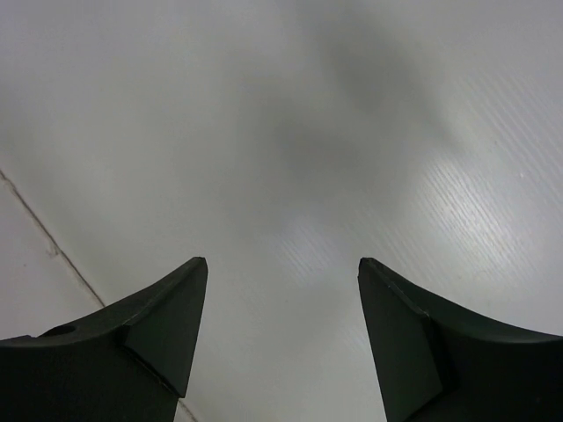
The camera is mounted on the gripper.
Comparing how far point (55, 131) and point (332, 288) are from the camera, the nearer is point (332, 288).
Comparing how far point (87, 222) and point (436, 27) are from the camera, the nearer is point (436, 27).
Comparing how far point (85, 127) and point (511, 73) are from the camera, the nearer is point (511, 73).
Along the camera's viewing axis, point (547, 41) is 217 millimeters out.
The straight-line distance between point (87, 222) and point (547, 41) is 427 millimeters.
